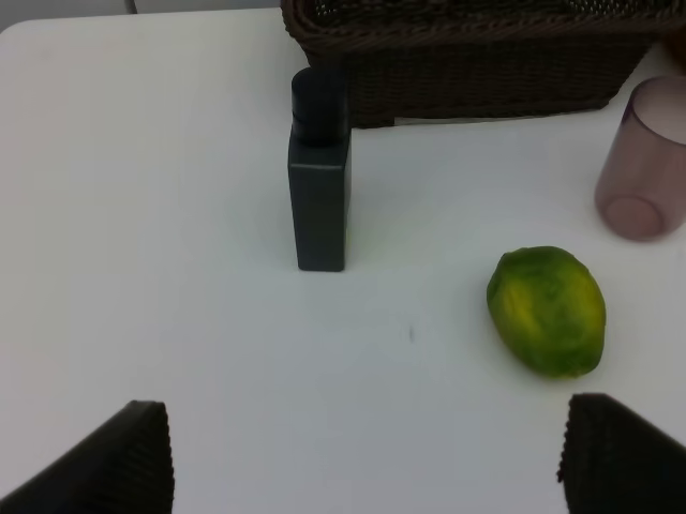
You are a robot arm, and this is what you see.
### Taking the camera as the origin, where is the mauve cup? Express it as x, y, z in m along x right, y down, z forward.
[0.192, -0.058, 0.417]

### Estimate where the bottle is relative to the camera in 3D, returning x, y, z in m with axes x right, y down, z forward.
[-0.012, -0.042, 0.368]

